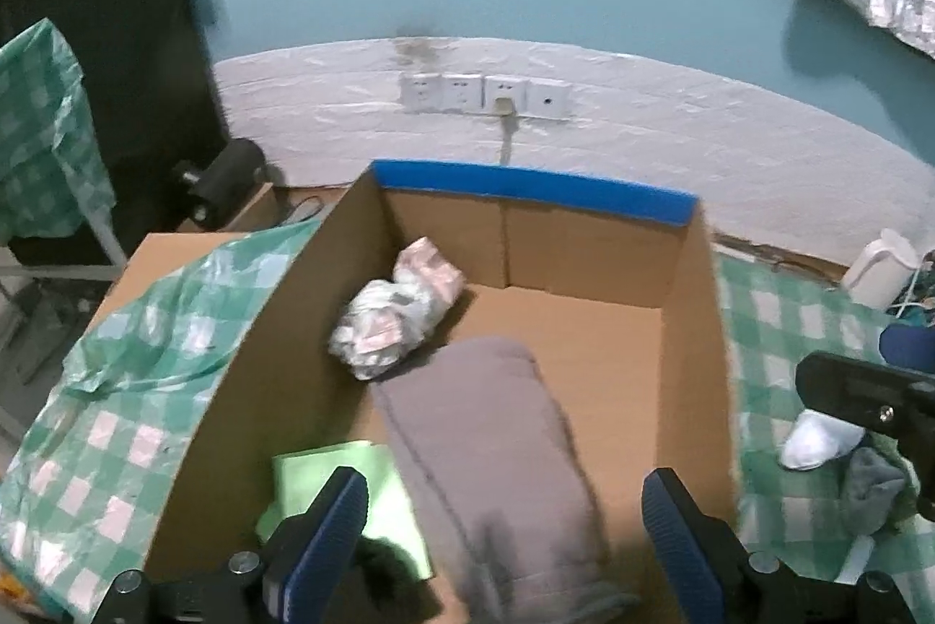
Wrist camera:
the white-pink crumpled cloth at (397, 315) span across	5.6 centimeters.
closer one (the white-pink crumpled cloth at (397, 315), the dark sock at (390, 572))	The dark sock.
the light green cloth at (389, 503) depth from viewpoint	24.9 centimeters.
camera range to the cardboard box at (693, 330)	23.5 centimeters.
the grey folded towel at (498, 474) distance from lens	22.6 centimeters.
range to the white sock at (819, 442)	24.3 centimeters.
